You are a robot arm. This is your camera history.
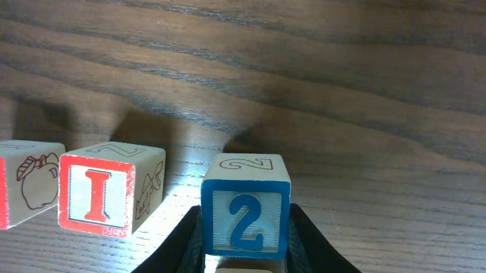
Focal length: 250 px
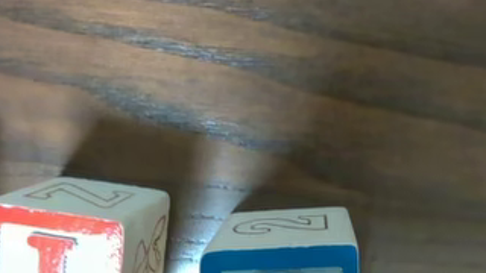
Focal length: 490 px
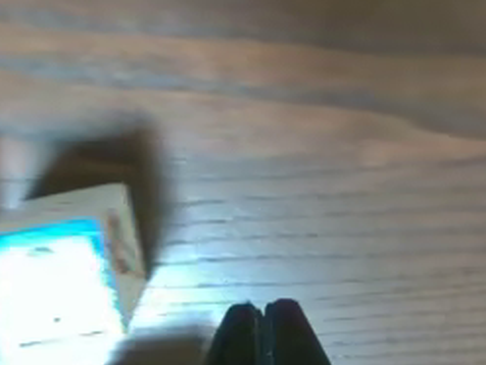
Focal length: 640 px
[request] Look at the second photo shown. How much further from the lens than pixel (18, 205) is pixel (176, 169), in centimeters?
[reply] 2.5
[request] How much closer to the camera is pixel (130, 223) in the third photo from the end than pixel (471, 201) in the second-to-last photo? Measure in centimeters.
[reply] 2.1
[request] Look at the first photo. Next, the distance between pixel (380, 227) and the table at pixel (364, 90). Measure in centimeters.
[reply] 6.4
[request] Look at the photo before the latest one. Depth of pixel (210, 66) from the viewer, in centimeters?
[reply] 11.9
